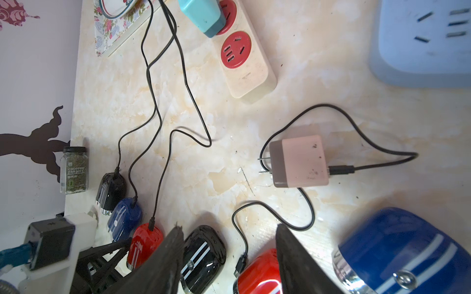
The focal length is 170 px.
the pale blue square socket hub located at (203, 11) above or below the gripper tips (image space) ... Above
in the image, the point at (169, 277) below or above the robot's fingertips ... Below
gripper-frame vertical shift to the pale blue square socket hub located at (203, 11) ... Up: 12.1 centimetres
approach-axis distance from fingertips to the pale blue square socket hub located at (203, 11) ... 13.1 centimetres
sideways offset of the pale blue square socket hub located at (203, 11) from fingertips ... Left: 2.6 centimetres
